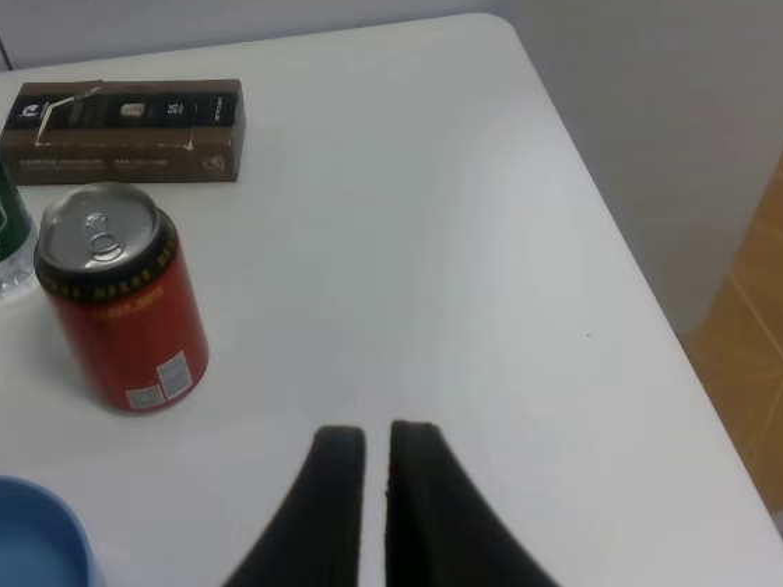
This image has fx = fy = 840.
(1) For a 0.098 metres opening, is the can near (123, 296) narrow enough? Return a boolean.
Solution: True
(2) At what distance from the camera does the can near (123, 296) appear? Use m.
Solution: Roughly 0.375 metres
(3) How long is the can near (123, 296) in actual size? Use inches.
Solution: Roughly 4.7 inches
